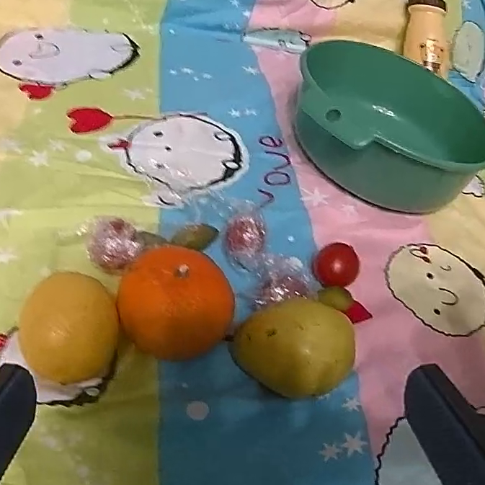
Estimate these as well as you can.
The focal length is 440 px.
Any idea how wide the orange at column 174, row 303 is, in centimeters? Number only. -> 6.2
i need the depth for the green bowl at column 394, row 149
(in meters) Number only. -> 0.307
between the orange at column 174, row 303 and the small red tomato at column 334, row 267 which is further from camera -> small red tomato
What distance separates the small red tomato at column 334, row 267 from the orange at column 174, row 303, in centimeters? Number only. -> 12.2
